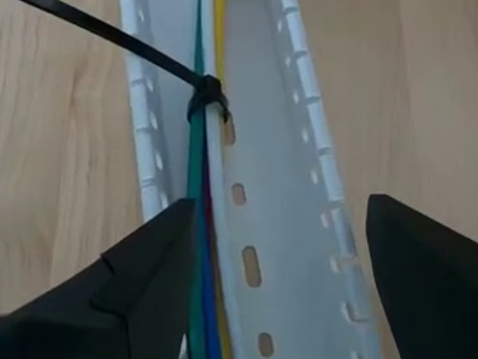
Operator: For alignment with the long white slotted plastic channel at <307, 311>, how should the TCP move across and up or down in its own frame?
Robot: Right: 0.5 in and down: 1.8 in.
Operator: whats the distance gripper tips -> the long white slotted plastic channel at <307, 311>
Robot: 2.0 in.
